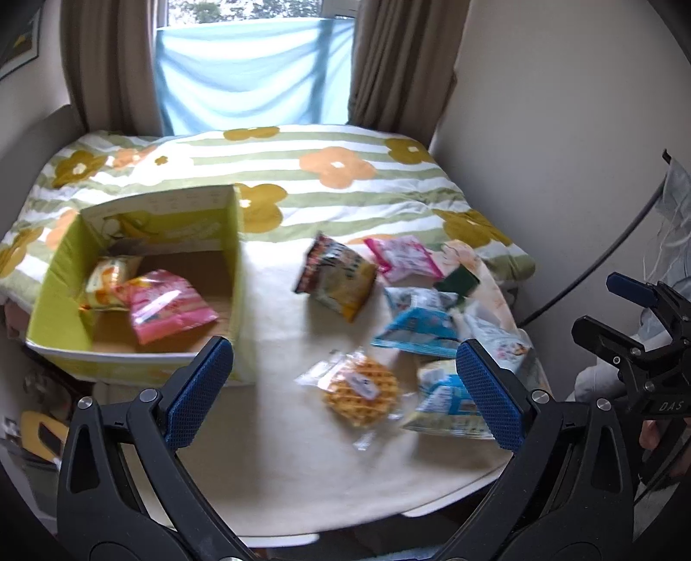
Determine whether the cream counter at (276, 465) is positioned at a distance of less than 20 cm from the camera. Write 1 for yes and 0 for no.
0
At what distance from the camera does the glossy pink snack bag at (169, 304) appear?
~29.3 cm
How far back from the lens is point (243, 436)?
~26.0 cm
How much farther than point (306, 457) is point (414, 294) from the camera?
~10.1 cm
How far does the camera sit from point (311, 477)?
~24.1 cm
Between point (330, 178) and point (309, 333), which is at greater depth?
point (330, 178)
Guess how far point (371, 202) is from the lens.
~85.1 cm
